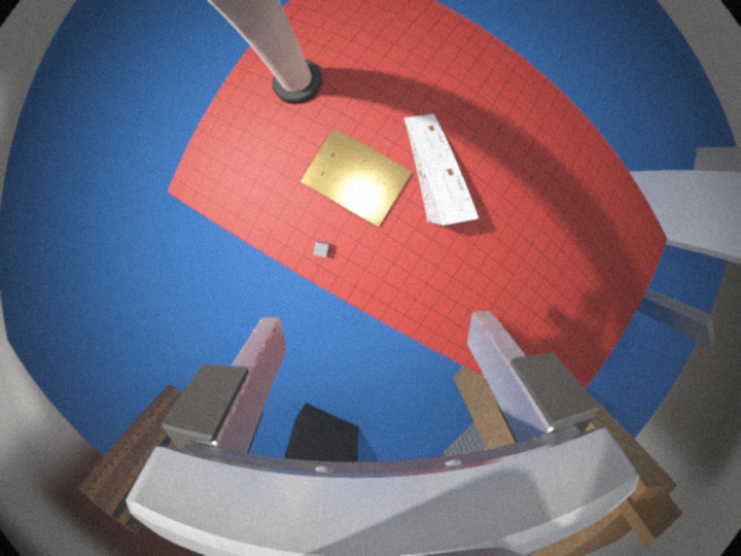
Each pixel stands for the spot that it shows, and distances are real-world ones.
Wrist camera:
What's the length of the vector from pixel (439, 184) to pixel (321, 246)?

~215 mm

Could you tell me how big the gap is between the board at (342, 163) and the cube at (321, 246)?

~68 mm

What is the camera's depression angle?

~76°

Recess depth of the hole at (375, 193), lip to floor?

~8 mm

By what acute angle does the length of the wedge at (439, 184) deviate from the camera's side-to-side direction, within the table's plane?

~78°

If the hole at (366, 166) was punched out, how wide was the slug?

~24 mm

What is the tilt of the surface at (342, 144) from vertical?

~90°

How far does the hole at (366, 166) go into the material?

~5 mm

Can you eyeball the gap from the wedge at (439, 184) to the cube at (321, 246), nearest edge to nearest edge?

~174 mm

